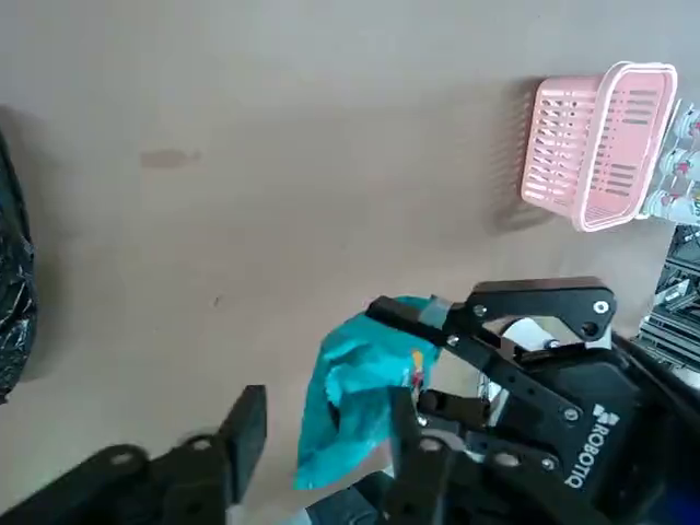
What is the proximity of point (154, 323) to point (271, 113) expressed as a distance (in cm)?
32.0

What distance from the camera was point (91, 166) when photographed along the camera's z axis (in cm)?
46.9

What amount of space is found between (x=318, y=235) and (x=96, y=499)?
0.566 m

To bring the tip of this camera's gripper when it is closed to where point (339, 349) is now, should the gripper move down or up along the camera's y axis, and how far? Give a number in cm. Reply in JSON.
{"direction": "up", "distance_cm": 2.0}

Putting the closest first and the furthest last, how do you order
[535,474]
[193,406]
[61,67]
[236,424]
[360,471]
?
[535,474], [236,424], [61,67], [193,406], [360,471]

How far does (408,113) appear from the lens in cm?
64.6

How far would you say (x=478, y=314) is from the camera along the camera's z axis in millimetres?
171

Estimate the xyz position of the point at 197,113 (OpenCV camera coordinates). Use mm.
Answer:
(-184, -185, 503)

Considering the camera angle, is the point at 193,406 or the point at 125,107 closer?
the point at 125,107

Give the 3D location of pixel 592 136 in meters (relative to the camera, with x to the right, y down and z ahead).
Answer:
(0.377, -0.208, 0.660)

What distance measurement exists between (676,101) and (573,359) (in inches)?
45.51

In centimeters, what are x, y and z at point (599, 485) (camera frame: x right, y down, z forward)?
(9.5, 8.3, 16.1)

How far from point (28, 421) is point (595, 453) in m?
0.640

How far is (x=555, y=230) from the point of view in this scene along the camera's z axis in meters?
0.941

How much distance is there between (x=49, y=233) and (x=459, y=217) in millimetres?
622

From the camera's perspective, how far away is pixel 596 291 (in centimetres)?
15.2

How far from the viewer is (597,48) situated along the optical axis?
0.803 m

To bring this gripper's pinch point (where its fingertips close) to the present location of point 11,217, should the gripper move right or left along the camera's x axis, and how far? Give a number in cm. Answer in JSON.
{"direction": "left", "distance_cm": 32.2}

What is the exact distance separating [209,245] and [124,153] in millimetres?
150

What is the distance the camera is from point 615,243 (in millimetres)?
1093

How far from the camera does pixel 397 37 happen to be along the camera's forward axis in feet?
1.950

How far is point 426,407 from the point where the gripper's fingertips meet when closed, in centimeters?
4.6

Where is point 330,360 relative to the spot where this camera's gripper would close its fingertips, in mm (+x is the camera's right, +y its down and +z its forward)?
(0, -17, 1)

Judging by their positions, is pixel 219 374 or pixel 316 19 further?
pixel 219 374

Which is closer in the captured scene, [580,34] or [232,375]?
[232,375]

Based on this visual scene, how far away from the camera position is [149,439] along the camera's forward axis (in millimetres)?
628

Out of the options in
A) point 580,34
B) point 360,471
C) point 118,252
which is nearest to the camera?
point 118,252
